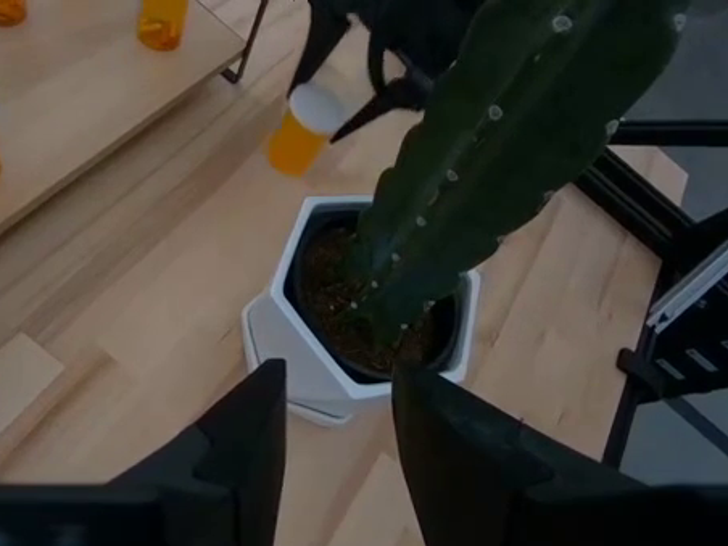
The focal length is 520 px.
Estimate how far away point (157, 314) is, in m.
0.410
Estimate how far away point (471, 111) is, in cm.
19.6
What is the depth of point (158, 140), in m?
0.467
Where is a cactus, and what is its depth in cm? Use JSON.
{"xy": [561, 62], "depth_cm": 15.9}
